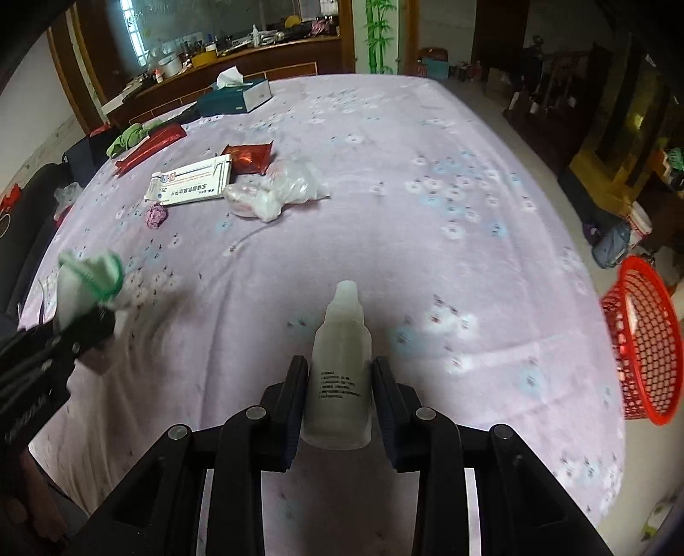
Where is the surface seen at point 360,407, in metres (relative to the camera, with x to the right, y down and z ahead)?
(0.010, 0.046, 0.101)

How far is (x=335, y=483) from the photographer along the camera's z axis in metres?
0.128

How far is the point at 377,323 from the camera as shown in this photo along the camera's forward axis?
0.589 feet

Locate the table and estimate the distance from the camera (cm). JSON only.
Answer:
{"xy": [427, 149], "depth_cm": 28.7}

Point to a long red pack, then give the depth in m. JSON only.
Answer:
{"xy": [149, 145], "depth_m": 0.369}

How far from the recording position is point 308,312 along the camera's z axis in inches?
7.37

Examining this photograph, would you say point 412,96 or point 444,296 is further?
point 412,96

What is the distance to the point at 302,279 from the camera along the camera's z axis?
202 millimetres

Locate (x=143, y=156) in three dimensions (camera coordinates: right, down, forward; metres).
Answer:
(-0.386, -0.276, 0.362)

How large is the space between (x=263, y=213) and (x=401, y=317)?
15.2 cm

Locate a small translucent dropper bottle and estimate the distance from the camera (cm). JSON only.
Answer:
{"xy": [340, 363], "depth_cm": 11.2}

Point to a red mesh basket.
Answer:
(641,342)

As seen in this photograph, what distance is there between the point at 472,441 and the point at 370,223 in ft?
0.632

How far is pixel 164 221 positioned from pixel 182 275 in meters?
0.105

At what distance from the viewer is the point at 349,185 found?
0.835 feet

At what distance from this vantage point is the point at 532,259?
193 mm

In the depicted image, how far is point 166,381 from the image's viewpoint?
0.542 ft

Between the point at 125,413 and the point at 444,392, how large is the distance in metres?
0.251

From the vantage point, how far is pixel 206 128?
391 mm

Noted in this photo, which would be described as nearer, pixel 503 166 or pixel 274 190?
pixel 274 190
